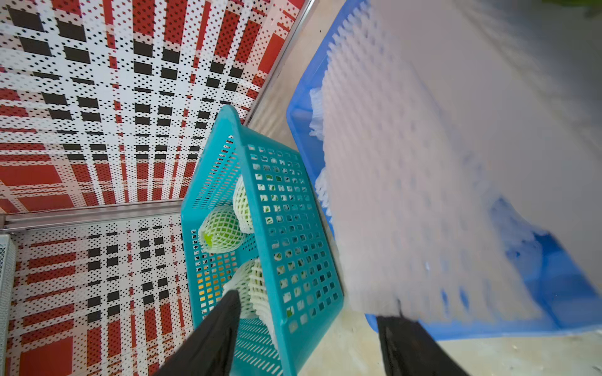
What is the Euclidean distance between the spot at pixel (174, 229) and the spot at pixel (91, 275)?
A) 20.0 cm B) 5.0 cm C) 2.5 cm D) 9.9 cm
A

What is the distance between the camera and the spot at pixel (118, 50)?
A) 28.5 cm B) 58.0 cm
A

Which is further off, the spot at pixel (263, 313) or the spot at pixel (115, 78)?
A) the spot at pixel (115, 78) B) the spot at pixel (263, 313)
A

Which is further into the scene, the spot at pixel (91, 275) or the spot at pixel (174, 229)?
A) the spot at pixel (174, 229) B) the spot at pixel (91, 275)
A

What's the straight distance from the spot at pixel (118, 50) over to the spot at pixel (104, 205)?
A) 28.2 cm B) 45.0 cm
B

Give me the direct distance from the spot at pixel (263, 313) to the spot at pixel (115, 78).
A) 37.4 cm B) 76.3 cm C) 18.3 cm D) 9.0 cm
A

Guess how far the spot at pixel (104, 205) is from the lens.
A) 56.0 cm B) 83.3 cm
A

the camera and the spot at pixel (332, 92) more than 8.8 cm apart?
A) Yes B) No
A

